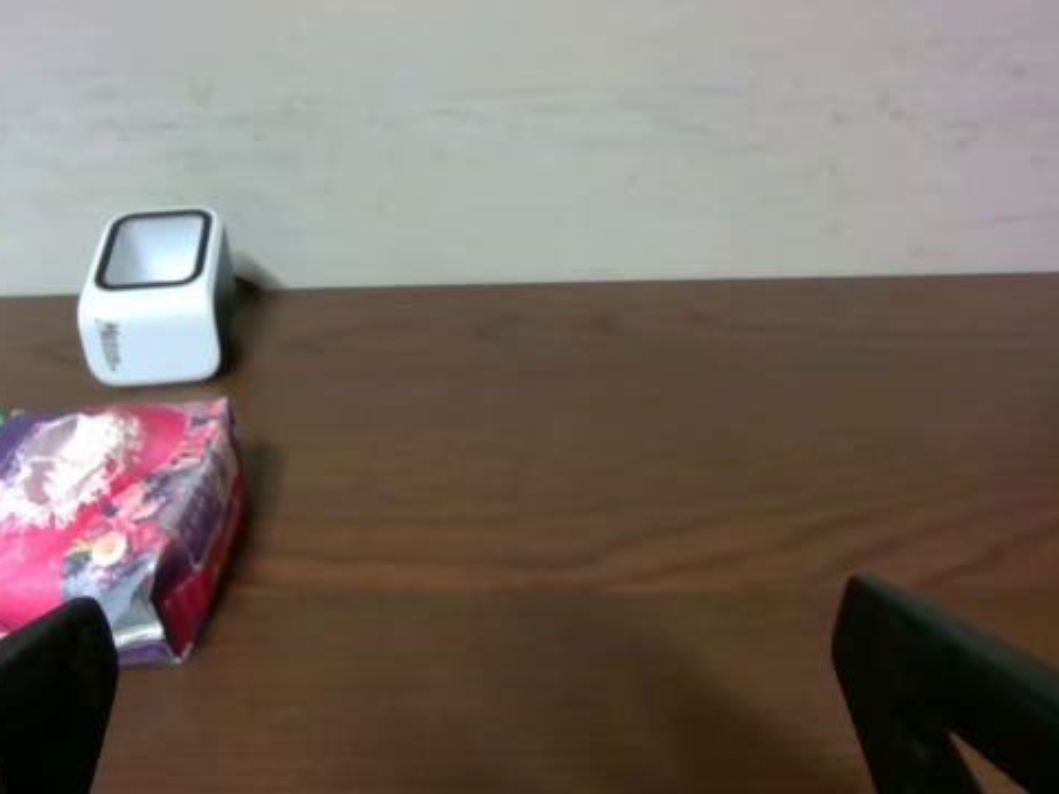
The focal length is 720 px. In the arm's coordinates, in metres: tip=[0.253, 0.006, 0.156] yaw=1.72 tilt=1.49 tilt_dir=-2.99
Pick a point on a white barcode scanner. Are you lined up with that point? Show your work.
White barcode scanner: pixel (159, 285)
Where the gripper would land if lowered straight down: below the image
Offset right in the image ≈ -0.204 m
Offset up in the image ≈ 0.374 m
Image right, in the arm's axes = (cos(yaw), sin(yaw)) = (cos(1.72), sin(1.72)) = (-0.149, 0.989)
Image up, in the arm's axes = (-sin(yaw), cos(yaw)) = (-0.989, -0.149)
Move = offset right × image right + offset up × image up = -0.204 × (-0.149, 0.989) + 0.374 × (-0.989, -0.149) = (-0.339, -0.257) m
Target = tip + move = (0.253, 0.006) + (-0.339, -0.257) = (-0.086, -0.251) m
Length of the move = √((-0.339)² + (-0.257)²) = 0.425 m
Lined up (within 0.02 m)? 0.425 ≥ 0.02, so no
